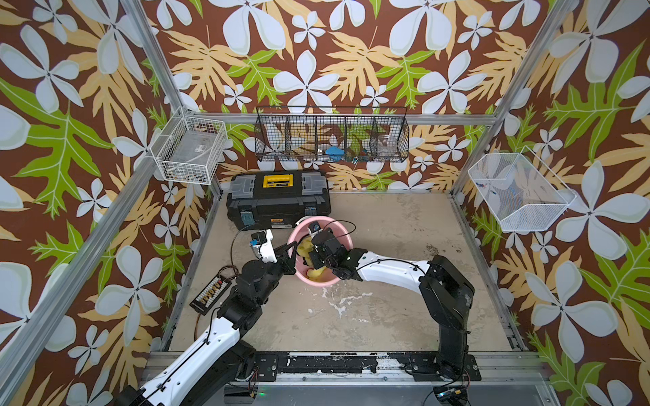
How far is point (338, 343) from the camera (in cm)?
80.8
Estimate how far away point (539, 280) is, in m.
0.769
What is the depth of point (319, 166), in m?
1.161
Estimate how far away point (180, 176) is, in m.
0.802
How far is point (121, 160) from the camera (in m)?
0.672
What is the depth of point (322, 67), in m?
0.826
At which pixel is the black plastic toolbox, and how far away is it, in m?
(272, 198), 0.966 m
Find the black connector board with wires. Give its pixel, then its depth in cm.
(203, 302), 87.0 cm
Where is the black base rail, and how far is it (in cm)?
(261, 366), 75.5 cm
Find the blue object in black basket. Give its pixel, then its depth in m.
(336, 153), 0.963 m
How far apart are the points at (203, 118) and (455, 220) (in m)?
1.138
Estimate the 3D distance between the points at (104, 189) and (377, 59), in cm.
86.2
